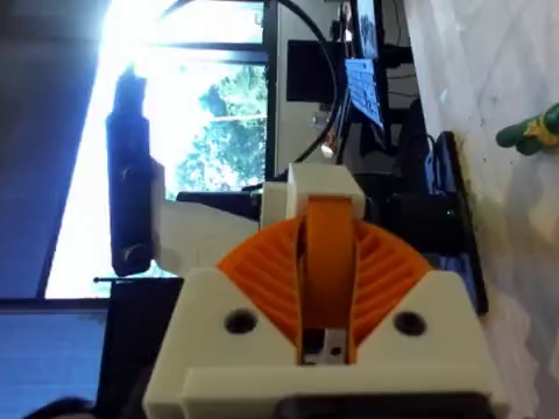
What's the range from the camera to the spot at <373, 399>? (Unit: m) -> 0.083m, roughly.
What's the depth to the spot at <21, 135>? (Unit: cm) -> Around 236.4cm.
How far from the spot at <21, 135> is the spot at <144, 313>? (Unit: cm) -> Around 127.9cm, point to point.
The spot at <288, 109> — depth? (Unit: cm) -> The depth is 249.9cm.
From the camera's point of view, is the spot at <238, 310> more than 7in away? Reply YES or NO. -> NO
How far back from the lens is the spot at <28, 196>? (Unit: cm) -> Looks like 227.9cm.
